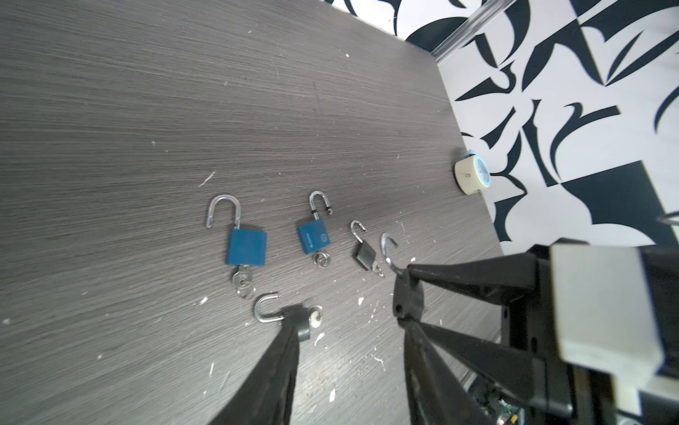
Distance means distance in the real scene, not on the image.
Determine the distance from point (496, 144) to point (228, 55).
70.6 cm.
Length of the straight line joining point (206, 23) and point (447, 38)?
70.0 cm.
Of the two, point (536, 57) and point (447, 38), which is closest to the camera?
Point (536, 57).
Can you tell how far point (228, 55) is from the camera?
31.7 cm.
